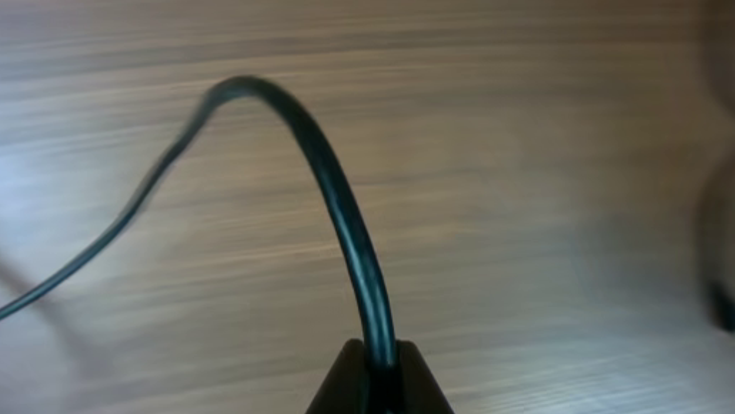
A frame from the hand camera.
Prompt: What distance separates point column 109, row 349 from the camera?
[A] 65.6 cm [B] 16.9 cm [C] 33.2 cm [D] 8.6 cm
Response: [C]

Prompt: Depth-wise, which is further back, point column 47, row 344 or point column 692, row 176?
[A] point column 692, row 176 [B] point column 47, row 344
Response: [A]

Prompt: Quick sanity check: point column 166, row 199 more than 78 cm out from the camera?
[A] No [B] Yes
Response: [A]

